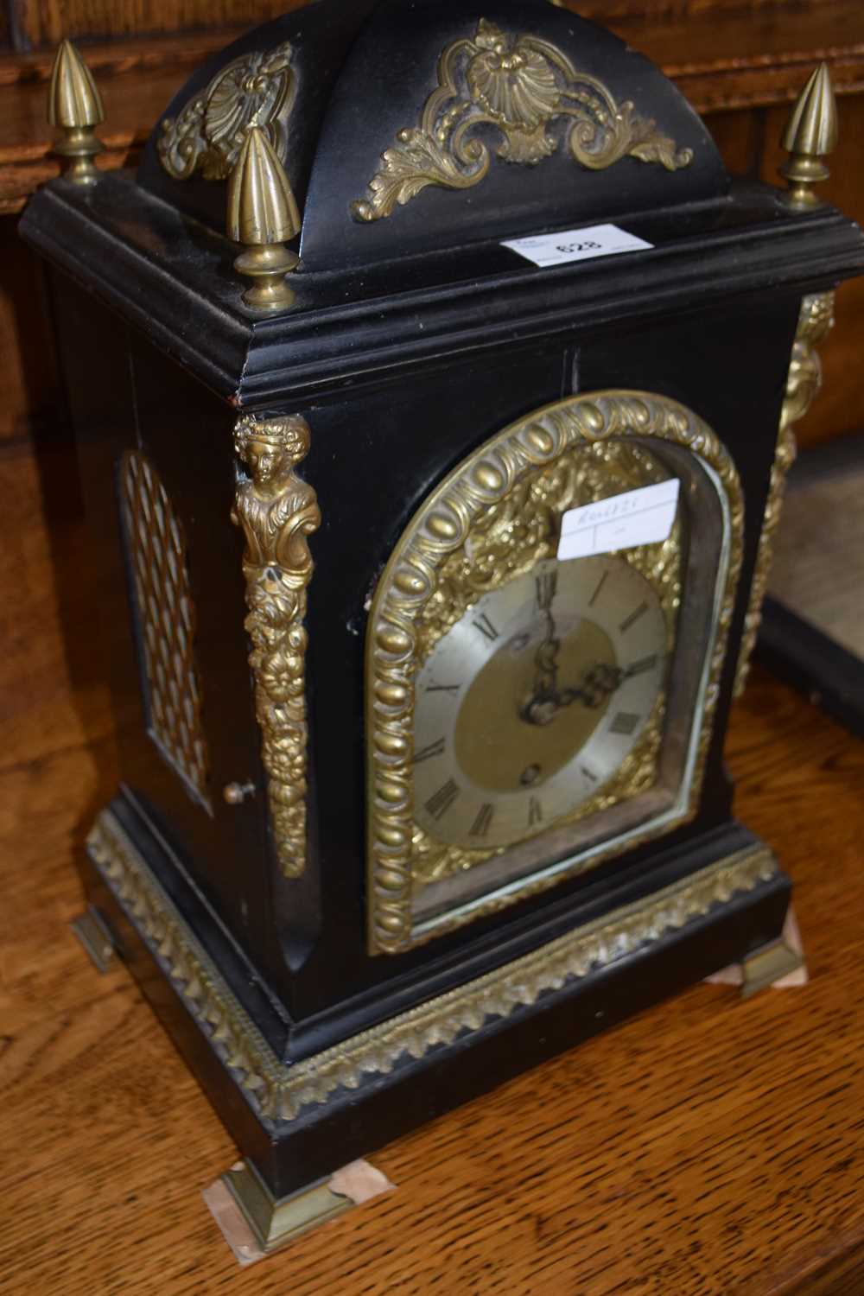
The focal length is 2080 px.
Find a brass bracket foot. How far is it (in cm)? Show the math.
Pixel: (288, 1210)
Edge pixels: (217, 1221), (390, 1184)
Apparent size = sqrt((390 - 217)^2 + (1221 - 1184)^2) = 177 px
Physical size: about 7.5 cm
Depth = focal length * physical size / apparent size = 2080 * 7.5 / 177 = 88.1 cm
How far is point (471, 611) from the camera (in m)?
0.810
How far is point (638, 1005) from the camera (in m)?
0.954
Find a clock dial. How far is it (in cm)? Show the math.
Pixel: (535, 702)
Edge pixels: (434, 836), (633, 569)
Apparent size = sqrt((633 - 434)^2 + (836 - 569)^2) = 333 px
Physical size: about 13.7 cm
Depth = focal length * physical size / apparent size = 2080 * 13.7 / 333 = 85.6 cm
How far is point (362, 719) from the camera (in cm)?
80.4
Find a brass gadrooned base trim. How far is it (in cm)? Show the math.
Pixel: (415, 1023)
Edge pixels: (181, 997), (778, 867)
Apparent size = sqrt((778 - 181)^2 + (997 - 867)^2) = 611 px
Physical size: about 26.5 cm
Depth = focal length * physical size / apparent size = 2080 * 26.5 / 611 = 90.2 cm
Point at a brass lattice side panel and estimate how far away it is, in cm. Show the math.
Pixel: (165, 622)
Edge pixels: (136, 451), (206, 809)
Apparent size = sqrt((206 - 136)^2 + (809 - 451)^2) = 365 px
Physical size: about 15.3 cm
Depth = focal length * physical size / apparent size = 2080 * 15.3 / 365 = 87.2 cm
